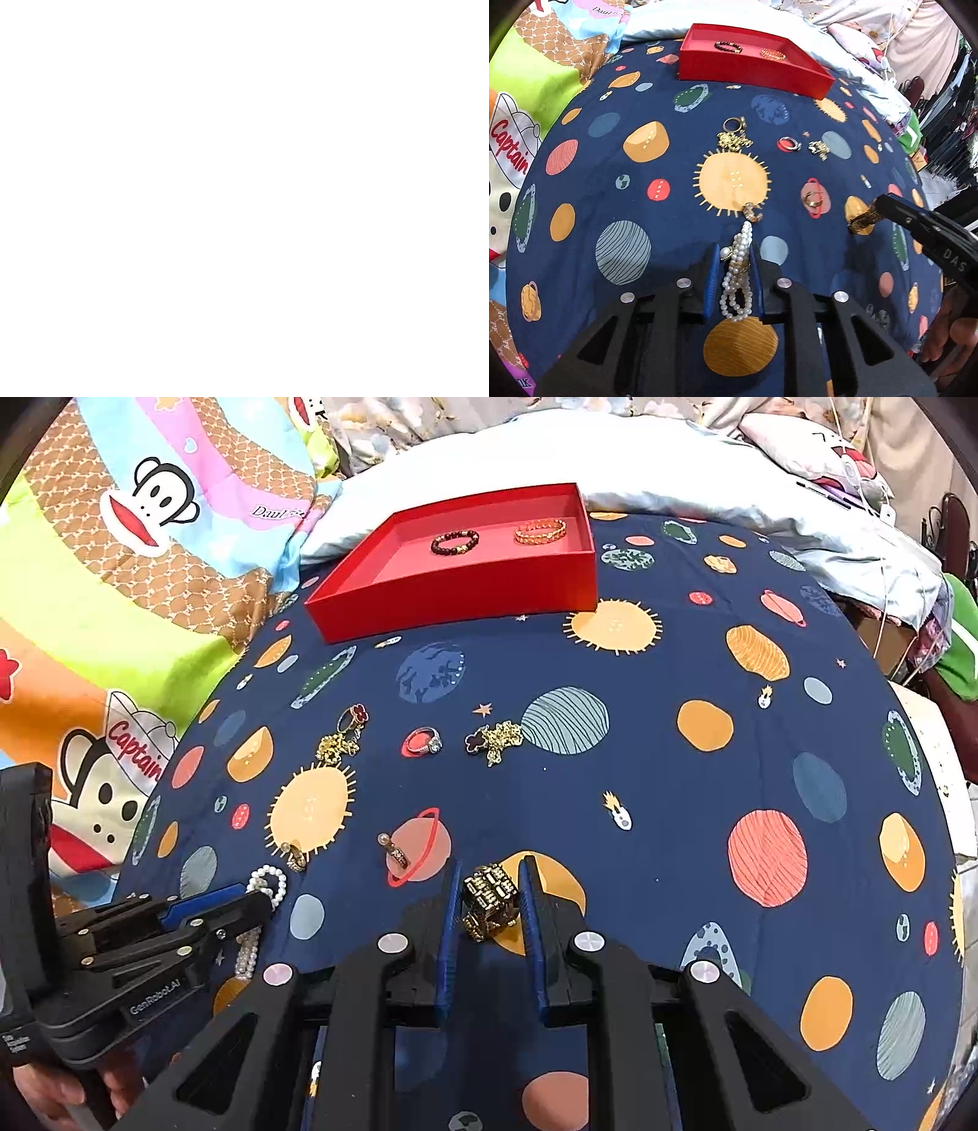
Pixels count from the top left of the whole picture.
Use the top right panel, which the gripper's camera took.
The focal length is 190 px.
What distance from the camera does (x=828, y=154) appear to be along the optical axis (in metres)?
0.207

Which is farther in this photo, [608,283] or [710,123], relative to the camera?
[710,123]

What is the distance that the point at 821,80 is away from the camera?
231mm

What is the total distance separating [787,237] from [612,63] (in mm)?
425

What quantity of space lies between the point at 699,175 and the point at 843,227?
5.75 inches

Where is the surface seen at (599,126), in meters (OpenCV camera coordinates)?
(-0.153, -0.082, 0.162)

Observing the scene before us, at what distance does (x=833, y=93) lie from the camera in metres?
0.307

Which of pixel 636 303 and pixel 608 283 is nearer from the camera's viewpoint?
pixel 636 303

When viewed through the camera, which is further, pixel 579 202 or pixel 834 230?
pixel 834 230

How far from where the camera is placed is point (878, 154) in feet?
0.802

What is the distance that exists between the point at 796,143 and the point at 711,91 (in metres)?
0.128

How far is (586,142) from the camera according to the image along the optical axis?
15.0 centimetres

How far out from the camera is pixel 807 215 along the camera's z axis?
6.36 inches

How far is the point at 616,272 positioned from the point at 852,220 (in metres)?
0.216

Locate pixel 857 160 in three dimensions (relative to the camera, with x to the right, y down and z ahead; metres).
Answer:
(0.173, -0.053, 0.217)

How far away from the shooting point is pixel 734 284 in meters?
0.119

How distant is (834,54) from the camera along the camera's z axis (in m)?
0.468
